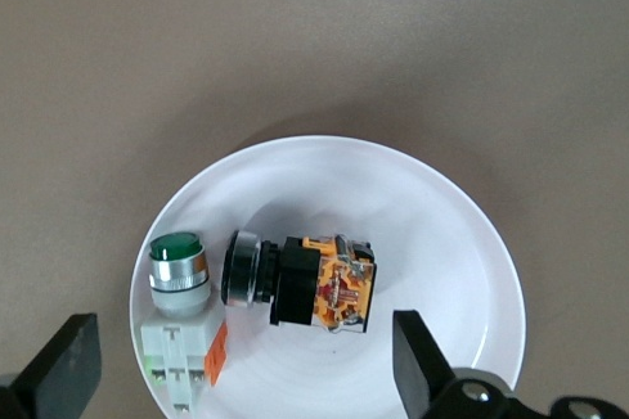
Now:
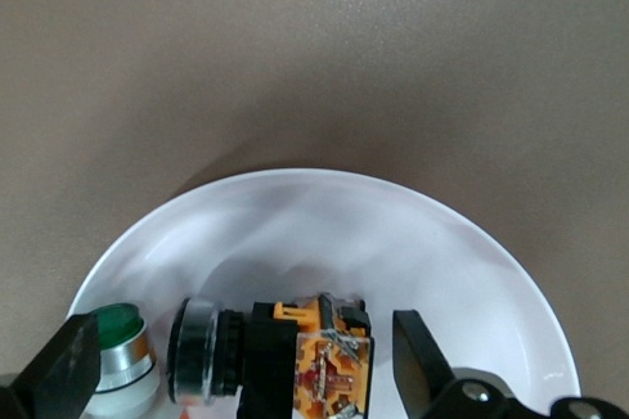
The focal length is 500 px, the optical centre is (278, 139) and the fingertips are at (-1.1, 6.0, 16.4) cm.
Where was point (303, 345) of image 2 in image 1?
[324, 265]
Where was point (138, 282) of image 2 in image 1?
[198, 216]
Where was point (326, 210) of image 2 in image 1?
[346, 170]
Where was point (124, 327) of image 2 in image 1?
[188, 247]
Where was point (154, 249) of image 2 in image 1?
[212, 194]
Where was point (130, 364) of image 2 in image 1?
[192, 273]
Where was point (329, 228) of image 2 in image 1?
[348, 185]
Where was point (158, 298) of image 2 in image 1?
[213, 230]
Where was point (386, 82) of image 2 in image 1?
[399, 77]
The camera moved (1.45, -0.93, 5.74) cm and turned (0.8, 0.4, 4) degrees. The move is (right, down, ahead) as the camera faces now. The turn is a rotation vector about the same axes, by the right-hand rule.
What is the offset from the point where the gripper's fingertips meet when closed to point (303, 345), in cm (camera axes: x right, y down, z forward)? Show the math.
In image 1: (324, 265)
Lens distortion: small
Corrected for the turn = (324, 265) rotated by (-0.8, -0.4, -4) degrees = (330, 269)
Shift in y = 269 − 345 = -76 px
Pixels from centre = 269 − 139 = 130 px
Depth = (focal length × move down − pixels from centre × move ahead) / shift = (500 × (-0.93) − 130 × 5.74) / (-76) = (-465 − 746.2) / (-76) = -1211.2 / (-76) = 15.9 cm
Right of the camera = (x − centre x) × depth / focal length = (303 − 278) × 15.9 / 500 = 0.8 cm
Down from the camera = (y − centre y) × depth / focal length = (345 − 139) × 15.9 / 500 = 6.6 cm
Offset = (right, down, depth) − fingertips = (0.8, 6.6, 15.9) − (-1.1, 6.0, 16.4) = (1.9, 0.6, -0.5) cm
Between the fingers? yes
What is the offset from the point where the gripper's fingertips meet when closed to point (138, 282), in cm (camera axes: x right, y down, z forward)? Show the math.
In image 1: (198, 216)
Lens distortion: small
Corrected for the turn = (198, 216) rotated by (-0.8, -0.4, -4) degrees = (200, 229)
Shift in x = 200 − 138 = 62 px
Pixels from centre = 200 − 278 = -78 px
Depth = (focal length × move right − pixels from centre × move ahead) / shift = (500 × 1.45 − (-78) × 5.74) / 62 = (725 − (-447.72)) / 62 = 1172.72 / 62 = 18.9 cm
Right of the camera = (x − centre x) × depth / focal length = (138 − 278) × 18.9 / 500 = -5.3 cm
Down from the camera = (y − centre y) × depth / focal length = (282 − 139) × 18.9 / 500 = 5.4 cm
Offset = (right, down, depth) − fingertips = (-5.3, 5.4, 18.9) − (-1.1, 6.0, 16.4) = (-4.2, -0.6, 2.5) cm
Between the fingers? no
